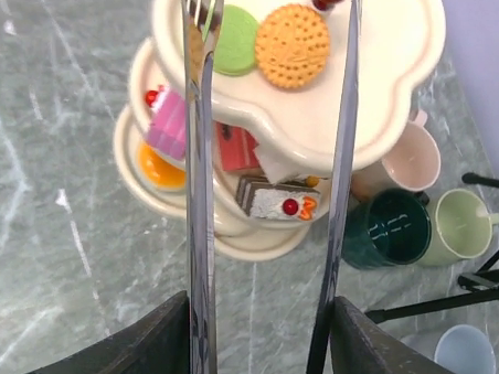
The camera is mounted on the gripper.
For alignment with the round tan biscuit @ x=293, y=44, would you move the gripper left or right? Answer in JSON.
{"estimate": "right"}
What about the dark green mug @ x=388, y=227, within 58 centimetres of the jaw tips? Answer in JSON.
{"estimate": true}
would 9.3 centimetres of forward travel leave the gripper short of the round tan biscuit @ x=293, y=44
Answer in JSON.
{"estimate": true}
